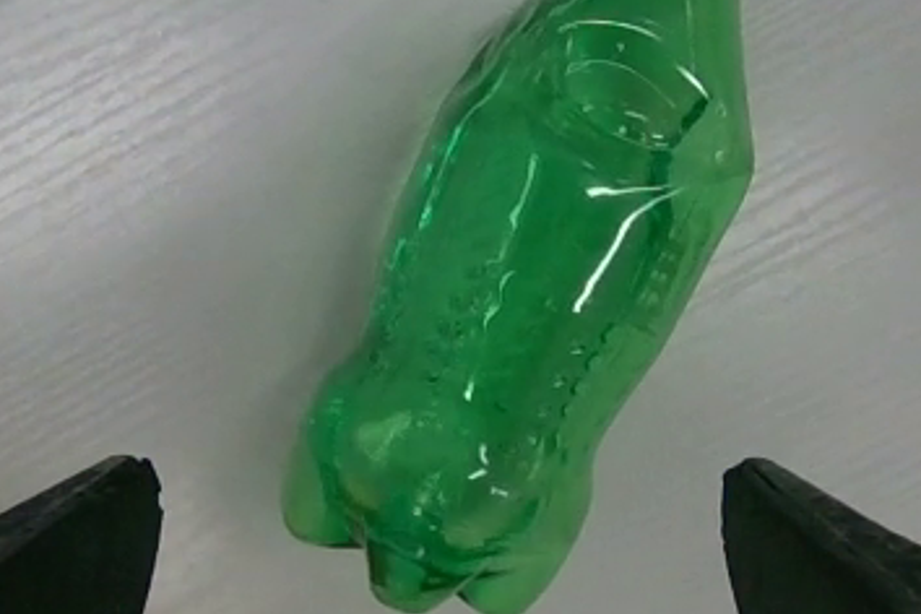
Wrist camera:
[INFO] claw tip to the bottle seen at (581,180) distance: 6.1 cm
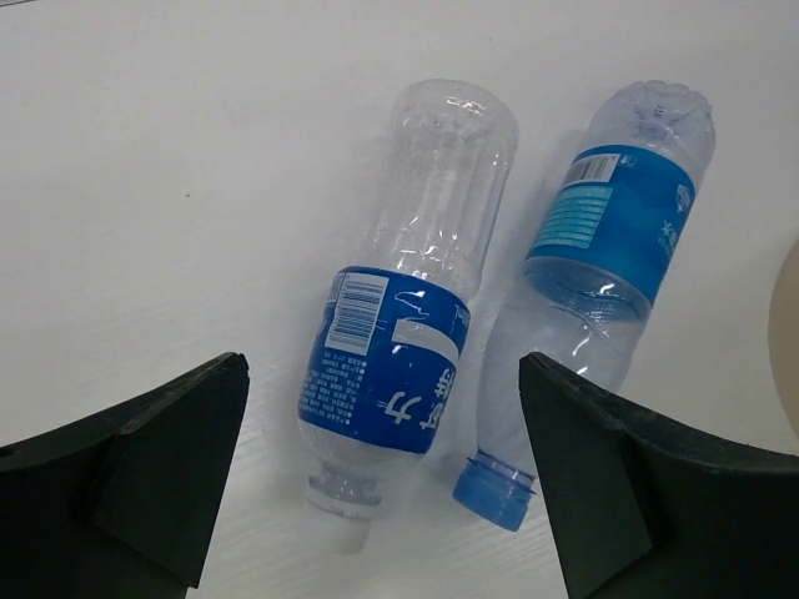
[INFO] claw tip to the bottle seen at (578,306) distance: 10.2 cm
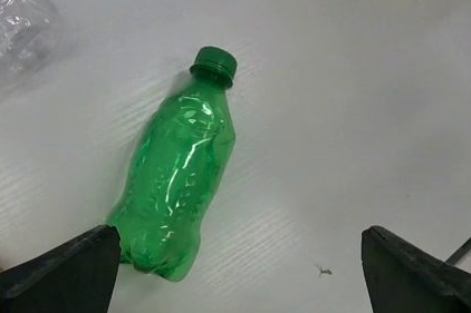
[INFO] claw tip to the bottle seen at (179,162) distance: 13.3 cm
